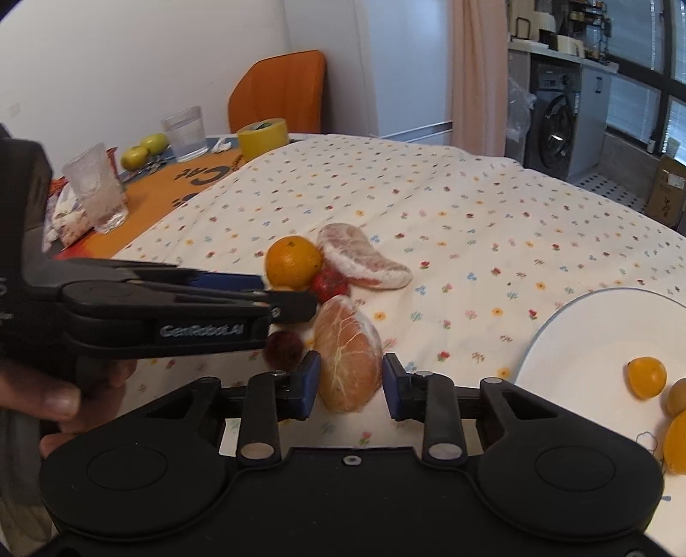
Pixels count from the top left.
Input: What distance separates the point at (x=242, y=48) from the camera?
[A] 52.1 cm
[B] 92.7 cm
[C] 29.3 cm
Output: [B]
Input: Is the yellow tape roll at (x=262, y=133) less than 95 cm away from where the picture was taken?
[A] No
[B] Yes
Output: [B]
Input: Does the camera see the peeled pomelo segment at (x=349, y=353) at a greater distance than the point at (x=319, y=288)?
[A] Yes
[B] No
Output: [B]
Input: Looking at this photo, what's the depth of the white plate at (x=558, y=326)?
[A] 6.8 cm
[B] 13.5 cm
Output: [B]
Input: Find the depth of the point at (x=111, y=324).
[A] 4.1 cm
[B] 15.4 cm
[C] 8.0 cm
Output: [C]
Input: Is the point at (x=399, y=244) less than 10 cm from the camera?
[A] Yes
[B] No
Output: [B]
